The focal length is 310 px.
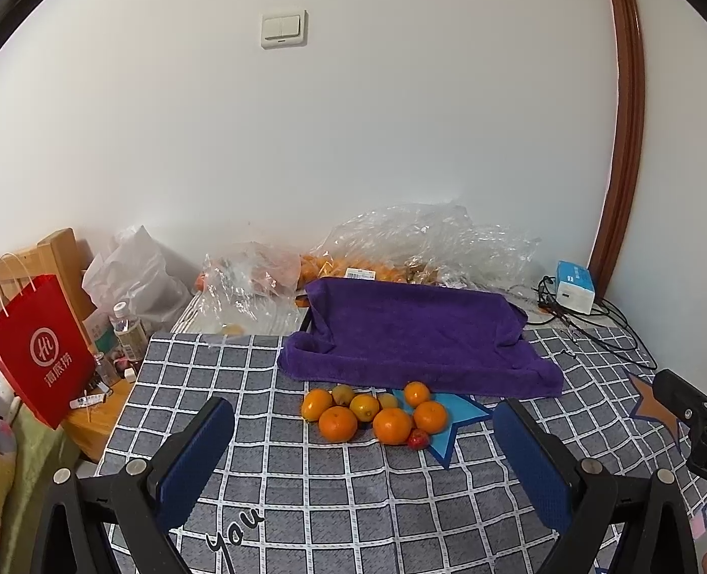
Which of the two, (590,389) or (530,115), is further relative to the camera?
(530,115)

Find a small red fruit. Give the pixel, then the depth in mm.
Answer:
(418,439), 291 mm

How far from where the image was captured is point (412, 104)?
20.64 inches

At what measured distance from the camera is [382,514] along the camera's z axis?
0.742 feet

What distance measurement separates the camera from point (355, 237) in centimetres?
59.7

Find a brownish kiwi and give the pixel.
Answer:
(342, 395)

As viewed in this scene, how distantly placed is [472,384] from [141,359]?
57.4cm

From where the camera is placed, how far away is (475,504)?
232 mm

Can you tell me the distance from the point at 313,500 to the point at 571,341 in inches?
19.44

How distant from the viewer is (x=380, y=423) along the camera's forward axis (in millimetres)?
296

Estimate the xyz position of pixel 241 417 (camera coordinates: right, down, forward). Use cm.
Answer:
(-13.3, 15.0, 32.4)

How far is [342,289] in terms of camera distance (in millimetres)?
537

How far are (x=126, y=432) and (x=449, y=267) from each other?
0.589m

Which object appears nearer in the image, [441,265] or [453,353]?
[453,353]

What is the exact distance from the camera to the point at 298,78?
498mm

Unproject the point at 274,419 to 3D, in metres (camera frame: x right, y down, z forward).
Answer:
(-0.091, 0.148, 0.322)

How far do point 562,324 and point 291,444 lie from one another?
20.71 inches

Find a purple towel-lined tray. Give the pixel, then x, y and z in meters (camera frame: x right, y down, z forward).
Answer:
(411, 339), at (0.085, 0.078, 0.452)

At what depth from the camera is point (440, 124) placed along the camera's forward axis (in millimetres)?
542

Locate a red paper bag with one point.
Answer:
(37, 349)

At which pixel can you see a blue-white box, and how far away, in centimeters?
[576,286], 52.5 centimeters

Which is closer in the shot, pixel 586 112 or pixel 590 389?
pixel 590 389
